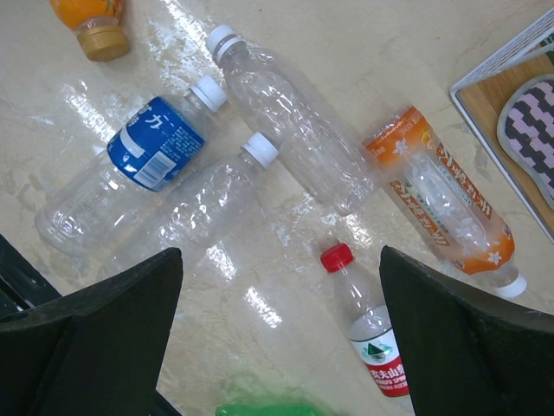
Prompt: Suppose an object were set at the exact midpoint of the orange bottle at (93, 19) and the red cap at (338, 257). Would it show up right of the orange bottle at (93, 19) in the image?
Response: Yes.

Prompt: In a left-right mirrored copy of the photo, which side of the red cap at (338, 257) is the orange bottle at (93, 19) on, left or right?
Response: Right.

